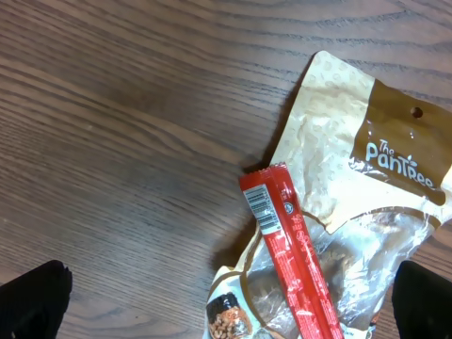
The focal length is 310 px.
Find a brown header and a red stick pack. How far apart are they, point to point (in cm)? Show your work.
Brown header: at (406, 139), depth ≈ 19.3 cm
Red stick pack: at (267, 187), depth ≈ 20.2 cm
Difference in the image plane ≈ 9.3 cm
Depth difference = 20.2 - 19.3 = 0.9 cm
Total distance = sqrt(difference in the image plane^2 + depth difference^2) = sqrt(9.3^2 + 0.9^2) = 9.3 cm
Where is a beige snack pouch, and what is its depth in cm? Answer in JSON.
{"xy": [393, 165], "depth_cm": 19.2}
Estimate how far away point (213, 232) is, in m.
0.23
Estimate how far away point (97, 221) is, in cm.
23.0
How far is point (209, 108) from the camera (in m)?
0.20
